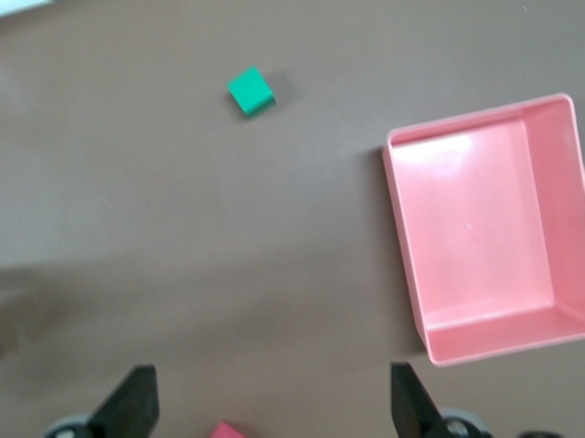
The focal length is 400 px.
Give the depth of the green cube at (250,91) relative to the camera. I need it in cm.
Roughly 56 cm
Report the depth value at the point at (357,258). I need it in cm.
Roughly 62 cm
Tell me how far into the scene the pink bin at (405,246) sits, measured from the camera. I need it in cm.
Roughly 56 cm
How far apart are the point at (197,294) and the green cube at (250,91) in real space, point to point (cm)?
Roughly 32 cm
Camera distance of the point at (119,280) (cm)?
Roughly 64 cm
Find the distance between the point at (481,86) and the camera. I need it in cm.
Roughly 59 cm
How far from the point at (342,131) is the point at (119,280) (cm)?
Roughly 43 cm
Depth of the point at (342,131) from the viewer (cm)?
Roughly 61 cm
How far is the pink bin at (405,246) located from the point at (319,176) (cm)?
Roughly 17 cm
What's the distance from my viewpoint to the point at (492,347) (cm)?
Roughly 53 cm
